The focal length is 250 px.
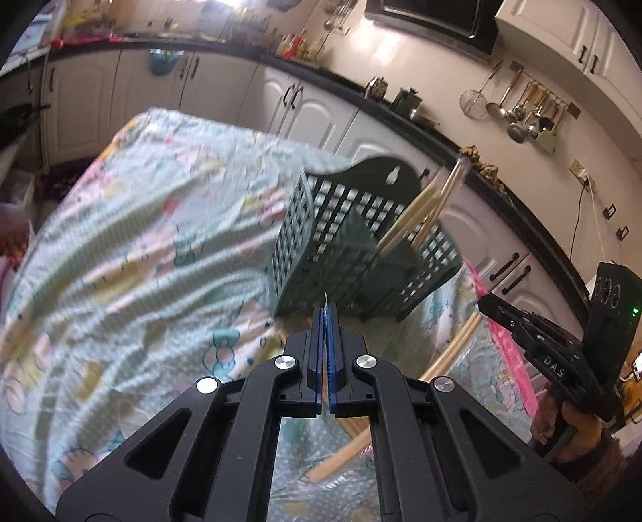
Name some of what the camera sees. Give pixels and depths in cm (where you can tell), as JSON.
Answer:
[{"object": "green basket", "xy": [353, 237]}, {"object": "patterned cloth", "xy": [133, 249], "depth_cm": 20.0}]

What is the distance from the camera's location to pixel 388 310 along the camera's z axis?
0.918 feet

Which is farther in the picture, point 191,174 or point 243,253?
point 191,174

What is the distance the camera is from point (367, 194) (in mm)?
235

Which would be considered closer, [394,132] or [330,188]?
[330,188]

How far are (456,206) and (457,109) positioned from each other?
29.37 inches

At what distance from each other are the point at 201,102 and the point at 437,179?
1.288 metres

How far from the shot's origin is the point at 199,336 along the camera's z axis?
18.3 cm

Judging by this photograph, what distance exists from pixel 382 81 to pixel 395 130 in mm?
545

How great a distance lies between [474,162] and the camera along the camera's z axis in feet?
2.943

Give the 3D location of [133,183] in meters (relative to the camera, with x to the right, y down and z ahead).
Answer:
(-0.257, -0.099, 0.257)

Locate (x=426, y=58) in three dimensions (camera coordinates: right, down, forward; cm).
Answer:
(60.6, -112.6, 98.1)

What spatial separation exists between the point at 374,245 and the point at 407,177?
9.1 cm

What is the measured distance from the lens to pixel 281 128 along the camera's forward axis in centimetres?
113.3

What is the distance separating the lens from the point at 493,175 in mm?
855

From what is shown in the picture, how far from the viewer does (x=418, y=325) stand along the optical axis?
31.0 cm

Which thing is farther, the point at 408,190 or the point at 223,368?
the point at 408,190

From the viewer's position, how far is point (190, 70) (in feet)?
2.901
